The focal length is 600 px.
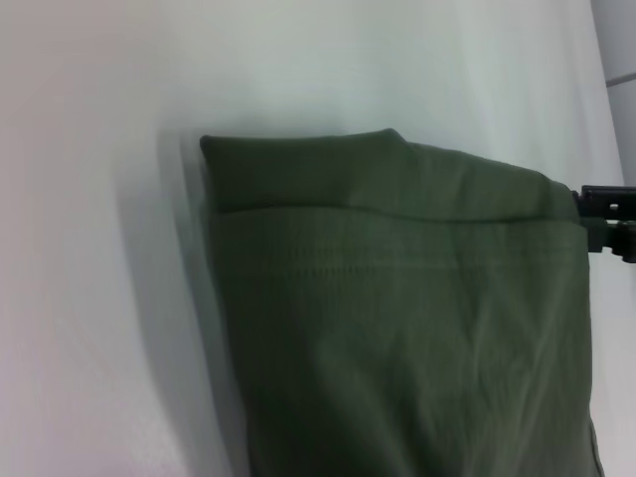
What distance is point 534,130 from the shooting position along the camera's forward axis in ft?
1.52

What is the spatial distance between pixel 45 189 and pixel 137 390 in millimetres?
73

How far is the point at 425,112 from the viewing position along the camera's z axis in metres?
0.34

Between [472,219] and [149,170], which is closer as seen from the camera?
[149,170]

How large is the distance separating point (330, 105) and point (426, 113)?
8.3 cm

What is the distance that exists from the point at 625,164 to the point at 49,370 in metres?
0.72

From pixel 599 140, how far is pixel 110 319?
59.2 centimetres

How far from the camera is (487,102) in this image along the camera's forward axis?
39.8 centimetres

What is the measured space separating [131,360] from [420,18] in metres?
0.25

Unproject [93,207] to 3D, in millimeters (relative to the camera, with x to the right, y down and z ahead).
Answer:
(-73, -12, 204)

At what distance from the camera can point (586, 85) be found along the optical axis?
0.64m

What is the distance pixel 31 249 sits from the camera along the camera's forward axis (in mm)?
189

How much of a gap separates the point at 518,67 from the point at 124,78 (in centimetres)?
33.7

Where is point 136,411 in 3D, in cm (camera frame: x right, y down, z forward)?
(-5.9, 5.8, 20.7)

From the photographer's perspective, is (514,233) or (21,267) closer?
(21,267)

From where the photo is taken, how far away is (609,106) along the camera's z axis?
715 mm

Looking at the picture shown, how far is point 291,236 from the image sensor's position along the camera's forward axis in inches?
8.45

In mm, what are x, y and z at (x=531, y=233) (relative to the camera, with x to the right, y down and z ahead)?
(110, -5, 305)

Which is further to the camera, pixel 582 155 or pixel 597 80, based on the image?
pixel 597 80

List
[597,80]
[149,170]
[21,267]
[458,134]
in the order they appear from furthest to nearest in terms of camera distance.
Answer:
[597,80], [458,134], [149,170], [21,267]

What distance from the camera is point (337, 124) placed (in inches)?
10.92

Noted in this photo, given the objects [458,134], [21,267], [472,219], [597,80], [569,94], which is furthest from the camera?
[597,80]

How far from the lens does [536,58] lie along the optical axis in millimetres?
502
